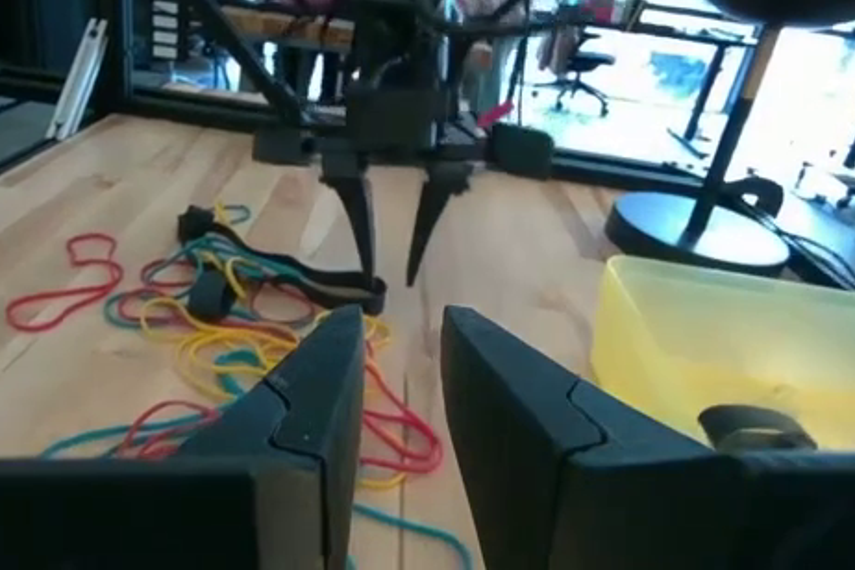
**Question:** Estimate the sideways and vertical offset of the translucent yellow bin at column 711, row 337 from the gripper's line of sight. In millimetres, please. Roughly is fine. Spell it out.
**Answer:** Two hundred twenty-four millimetres to the right and one hundred forty-eight millimetres down.

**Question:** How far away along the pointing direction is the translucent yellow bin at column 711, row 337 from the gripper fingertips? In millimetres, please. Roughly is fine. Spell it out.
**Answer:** Two hundred fifty-two millimetres.

